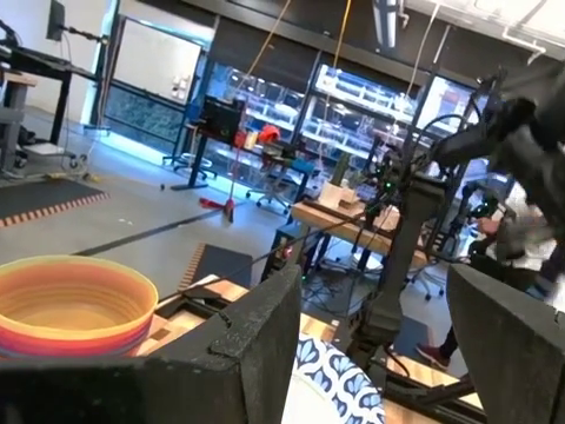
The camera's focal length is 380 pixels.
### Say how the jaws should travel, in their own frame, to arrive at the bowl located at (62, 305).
25.7 cm left, then 13.3 cm down, then 19.0 cm forward.

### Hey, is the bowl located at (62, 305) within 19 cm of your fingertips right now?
No.

